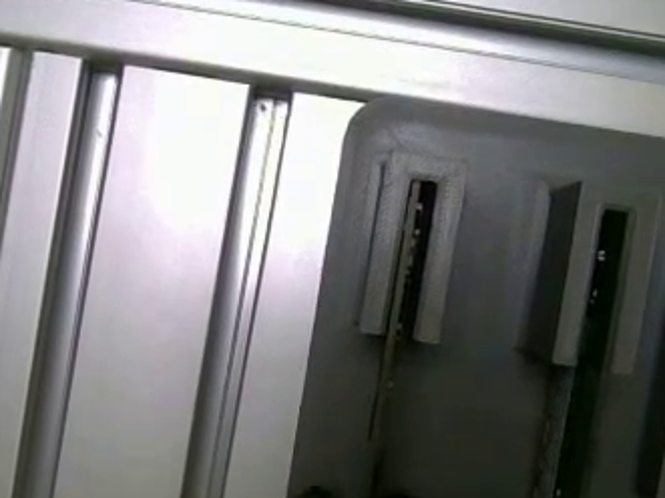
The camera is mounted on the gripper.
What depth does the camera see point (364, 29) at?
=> I'd estimate 0.183 m.
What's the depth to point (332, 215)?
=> Close to 0.175 m.
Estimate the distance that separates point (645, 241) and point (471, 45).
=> Straight line: 0.062 m.
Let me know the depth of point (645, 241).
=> Approximately 0.152 m.
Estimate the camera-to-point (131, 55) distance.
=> It's about 0.178 m away.
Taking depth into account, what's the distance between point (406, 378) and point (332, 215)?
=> My estimate is 0.039 m.
